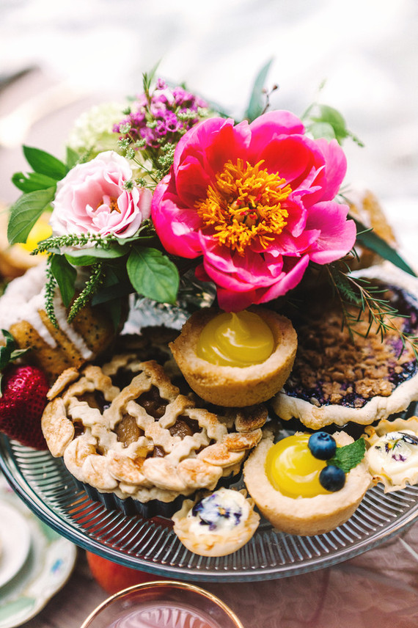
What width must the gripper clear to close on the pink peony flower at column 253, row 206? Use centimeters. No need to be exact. 10 cm.
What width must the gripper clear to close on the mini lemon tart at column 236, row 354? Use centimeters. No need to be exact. 6 cm.
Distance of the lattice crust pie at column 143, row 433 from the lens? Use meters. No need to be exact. 0.44 m.
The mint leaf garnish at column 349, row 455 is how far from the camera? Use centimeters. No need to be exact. 41 cm.
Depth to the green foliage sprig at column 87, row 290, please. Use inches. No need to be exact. 17 in.
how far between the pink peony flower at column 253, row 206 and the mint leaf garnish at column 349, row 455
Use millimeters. 139 mm.
